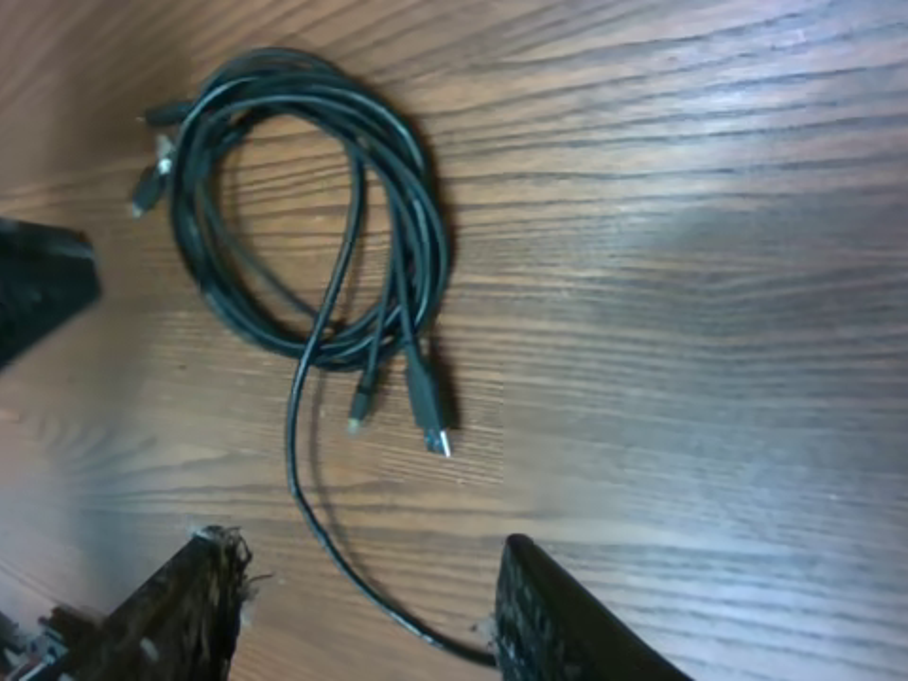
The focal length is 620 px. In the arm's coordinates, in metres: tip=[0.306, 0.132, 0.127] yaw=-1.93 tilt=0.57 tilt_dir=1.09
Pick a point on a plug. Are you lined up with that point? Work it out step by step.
Plug: pixel (430, 409)
Spot straight below the gripper: (603, 320)
Gap right in the image ≈ -0.055 m
Gap up in the image ≈ -0.041 m
Image right, in the arm's axes = (cos(yaw), sin(yaw)) = (cos(-1.93), sin(-1.93)) = (-0.352, -0.936)
Image up, in the arm's axes = (-sin(yaw), cos(yaw)) = (0.936, -0.352)
Move = gap right * image right + gap up * image up = -0.055 * (-0.352, -0.936) + (-0.041) * (0.936, -0.352) = (-0.019, 0.066) m
New position = tip + move = (0.306, 0.132) + (-0.019, 0.066) = (0.287, 0.198) m
Length of the move = sqrt((-0.019)^2 + 0.066^2) = 0.069 m
Lined up (within 0.02 m)? 0.069 >= 0.02, so no
